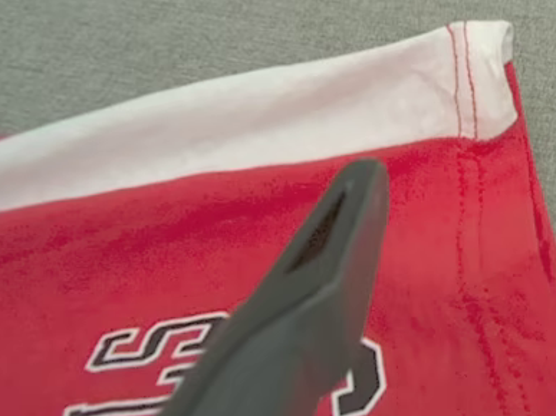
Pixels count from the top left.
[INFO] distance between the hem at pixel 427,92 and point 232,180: 59 mm.
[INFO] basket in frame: No.
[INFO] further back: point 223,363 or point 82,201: Point 82,201.
